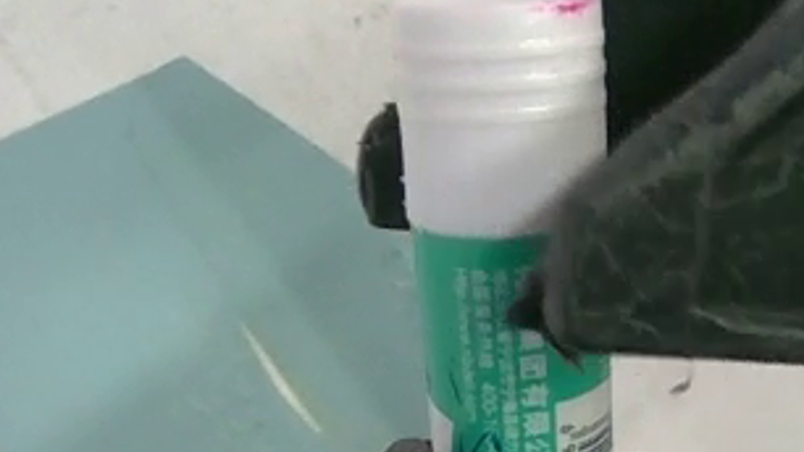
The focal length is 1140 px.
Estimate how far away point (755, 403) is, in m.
0.547
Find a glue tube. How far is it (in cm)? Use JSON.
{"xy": [505, 98], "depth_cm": 9.9}
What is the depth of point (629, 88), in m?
0.154
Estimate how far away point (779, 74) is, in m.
0.095
